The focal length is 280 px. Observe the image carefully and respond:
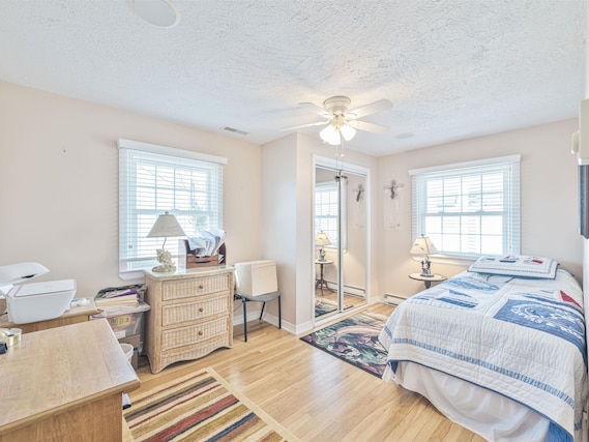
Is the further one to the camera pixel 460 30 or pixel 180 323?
pixel 180 323

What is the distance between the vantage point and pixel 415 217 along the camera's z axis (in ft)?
14.2

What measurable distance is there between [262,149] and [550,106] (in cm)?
313

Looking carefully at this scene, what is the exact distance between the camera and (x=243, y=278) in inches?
132

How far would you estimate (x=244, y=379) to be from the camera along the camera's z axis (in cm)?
241

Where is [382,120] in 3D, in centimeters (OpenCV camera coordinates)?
(96, -110, 311)

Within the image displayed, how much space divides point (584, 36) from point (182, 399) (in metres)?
3.46

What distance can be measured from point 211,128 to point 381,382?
3.14 m

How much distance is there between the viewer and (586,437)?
157 centimetres

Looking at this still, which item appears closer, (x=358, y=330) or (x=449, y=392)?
(x=449, y=392)

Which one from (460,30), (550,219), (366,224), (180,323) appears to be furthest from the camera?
(366,224)

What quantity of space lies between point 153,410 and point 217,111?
261 cm

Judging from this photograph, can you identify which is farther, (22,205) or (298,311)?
(298,311)

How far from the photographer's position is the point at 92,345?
123 cm

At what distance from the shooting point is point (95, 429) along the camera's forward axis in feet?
3.01

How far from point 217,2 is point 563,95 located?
9.80 ft

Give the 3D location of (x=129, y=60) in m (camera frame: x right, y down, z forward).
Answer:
(-1.15, -1.12, 1.90)

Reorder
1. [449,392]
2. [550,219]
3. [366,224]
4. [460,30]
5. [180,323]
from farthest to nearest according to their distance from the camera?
[366,224]
[550,219]
[180,323]
[449,392]
[460,30]

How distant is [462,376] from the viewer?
6.27 ft

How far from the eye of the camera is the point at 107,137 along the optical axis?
2.65m

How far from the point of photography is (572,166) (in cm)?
315

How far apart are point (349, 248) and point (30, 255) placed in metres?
4.00

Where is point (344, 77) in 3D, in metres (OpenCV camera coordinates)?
(0.37, -1.09, 2.14)
